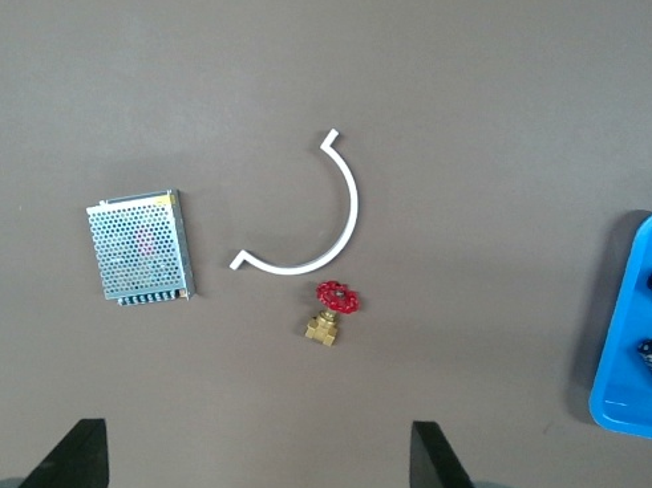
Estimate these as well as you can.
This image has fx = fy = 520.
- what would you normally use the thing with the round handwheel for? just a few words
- controlling the flow of fluid
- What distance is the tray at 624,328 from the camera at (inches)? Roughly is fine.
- 25 inches.
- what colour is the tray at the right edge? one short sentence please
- the tray is blue.
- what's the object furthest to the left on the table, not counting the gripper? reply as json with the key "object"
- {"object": "metal power supply"}
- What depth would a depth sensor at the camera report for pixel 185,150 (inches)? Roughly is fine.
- 24 inches.
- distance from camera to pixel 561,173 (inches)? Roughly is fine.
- 24 inches.
